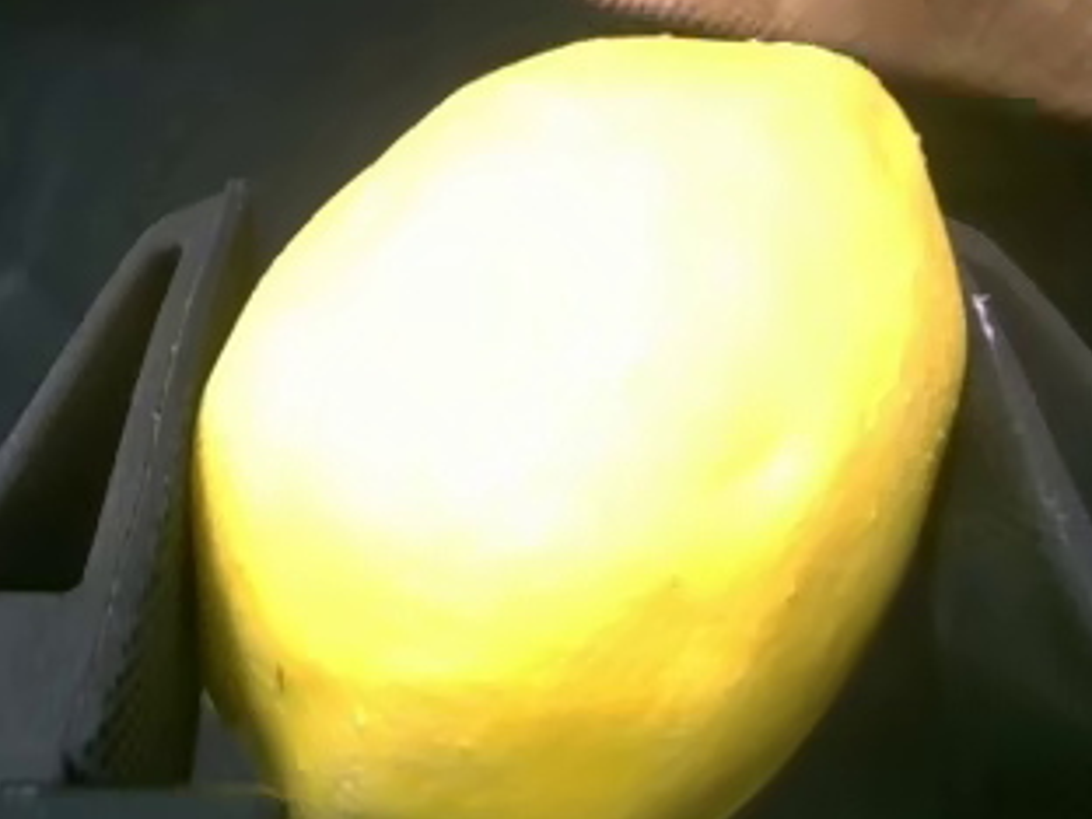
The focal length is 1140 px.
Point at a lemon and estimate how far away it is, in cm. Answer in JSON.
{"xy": [582, 397], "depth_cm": 8.0}
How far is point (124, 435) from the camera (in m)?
0.093
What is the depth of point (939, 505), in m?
0.103
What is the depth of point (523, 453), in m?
0.079
